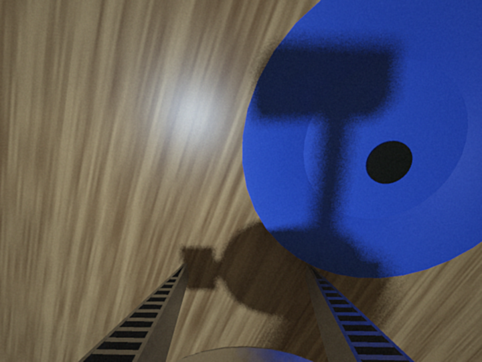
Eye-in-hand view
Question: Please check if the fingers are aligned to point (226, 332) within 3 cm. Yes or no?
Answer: no

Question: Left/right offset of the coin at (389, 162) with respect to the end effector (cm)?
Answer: right by 7.8 cm

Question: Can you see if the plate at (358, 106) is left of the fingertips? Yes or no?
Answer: no

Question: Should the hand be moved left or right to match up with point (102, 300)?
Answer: left

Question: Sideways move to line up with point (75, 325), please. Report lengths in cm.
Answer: left by 13.3 cm

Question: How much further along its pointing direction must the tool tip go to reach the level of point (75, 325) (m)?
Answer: approx. 0.006 m

